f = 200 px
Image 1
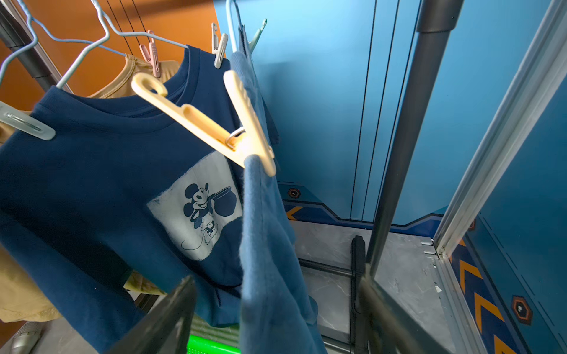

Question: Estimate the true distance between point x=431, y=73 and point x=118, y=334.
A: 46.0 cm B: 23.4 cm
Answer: A

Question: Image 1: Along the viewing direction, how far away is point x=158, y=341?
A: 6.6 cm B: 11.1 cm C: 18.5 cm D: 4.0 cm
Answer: A

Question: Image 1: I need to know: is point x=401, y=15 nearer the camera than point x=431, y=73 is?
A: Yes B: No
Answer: B

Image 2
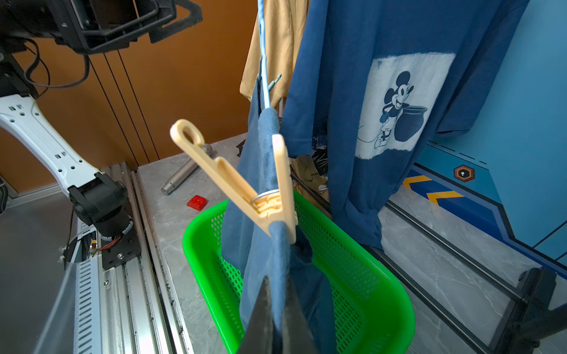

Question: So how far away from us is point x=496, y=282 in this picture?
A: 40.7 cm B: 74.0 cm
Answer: A

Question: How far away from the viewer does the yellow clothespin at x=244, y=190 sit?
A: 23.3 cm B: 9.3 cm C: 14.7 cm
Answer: B

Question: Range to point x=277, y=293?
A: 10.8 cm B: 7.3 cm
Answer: B

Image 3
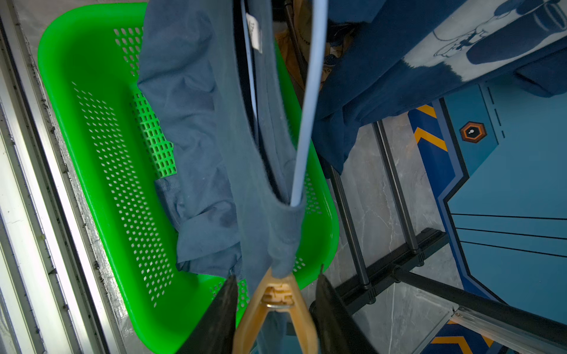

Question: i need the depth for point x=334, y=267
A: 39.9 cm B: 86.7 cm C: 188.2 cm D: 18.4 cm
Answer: A

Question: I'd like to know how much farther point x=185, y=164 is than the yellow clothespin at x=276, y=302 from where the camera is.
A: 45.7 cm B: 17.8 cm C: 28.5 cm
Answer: B

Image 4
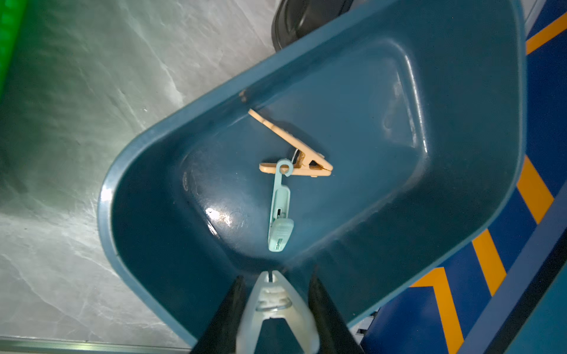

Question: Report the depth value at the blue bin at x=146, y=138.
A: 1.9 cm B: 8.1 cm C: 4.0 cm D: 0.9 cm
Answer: B

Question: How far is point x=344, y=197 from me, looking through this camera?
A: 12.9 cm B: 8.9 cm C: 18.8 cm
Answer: C

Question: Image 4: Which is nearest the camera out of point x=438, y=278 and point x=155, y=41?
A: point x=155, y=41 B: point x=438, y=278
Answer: A

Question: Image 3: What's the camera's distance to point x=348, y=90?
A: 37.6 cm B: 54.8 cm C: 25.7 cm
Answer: C

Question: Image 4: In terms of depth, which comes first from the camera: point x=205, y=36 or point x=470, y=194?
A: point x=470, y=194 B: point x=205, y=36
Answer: B

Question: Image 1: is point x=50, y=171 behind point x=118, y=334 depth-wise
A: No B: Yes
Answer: A

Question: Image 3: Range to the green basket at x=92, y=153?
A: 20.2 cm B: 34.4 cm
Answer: A

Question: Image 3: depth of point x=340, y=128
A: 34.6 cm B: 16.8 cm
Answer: A

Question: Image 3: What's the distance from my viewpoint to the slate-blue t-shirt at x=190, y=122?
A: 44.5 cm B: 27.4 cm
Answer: B

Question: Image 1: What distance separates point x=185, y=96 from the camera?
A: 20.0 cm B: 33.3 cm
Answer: B

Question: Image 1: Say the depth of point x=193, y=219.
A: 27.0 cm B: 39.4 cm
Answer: B

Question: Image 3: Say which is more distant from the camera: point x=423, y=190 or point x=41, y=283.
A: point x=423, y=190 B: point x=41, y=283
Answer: A

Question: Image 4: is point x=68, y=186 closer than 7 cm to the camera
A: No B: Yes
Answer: A

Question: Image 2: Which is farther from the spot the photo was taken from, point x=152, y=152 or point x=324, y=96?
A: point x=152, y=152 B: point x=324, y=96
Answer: A

